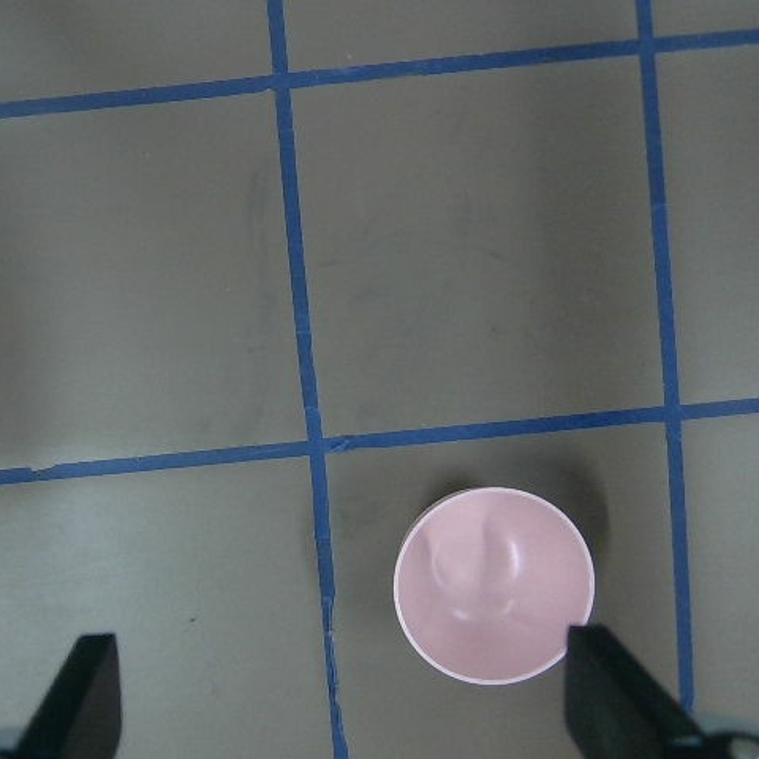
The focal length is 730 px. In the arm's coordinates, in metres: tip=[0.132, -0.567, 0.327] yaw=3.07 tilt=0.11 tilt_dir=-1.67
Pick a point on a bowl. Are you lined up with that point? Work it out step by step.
Bowl: pixel (492, 584)
Going straight down, the gripper lands at: (305, 470)
Gap right in the picture ~ 0.122 m
Gap up in the picture ~ -0.077 m
Picture right, in the arm's axes = (cos(yaw), sin(yaw)) = (cos(3.07), sin(3.07)) = (-0.997, 0.072)
Picture up, in the arm's axes = (-sin(yaw), cos(yaw)) = (-0.072, -0.997)
Move = gap right * picture right + gap up * picture up = 0.122 * (-0.997, 0.072) + (-0.077) * (-0.072, -0.997) = (-0.116, 0.086) m
Target = tip + move = (0.132, -0.567) + (-0.116, 0.086) = (0.016, -0.481) m
Length of the move = sqrt((-0.116)**2 + 0.086**2) = 0.144 m
Lined up (within 0.02 m)? 0.144 >= 0.02, so no
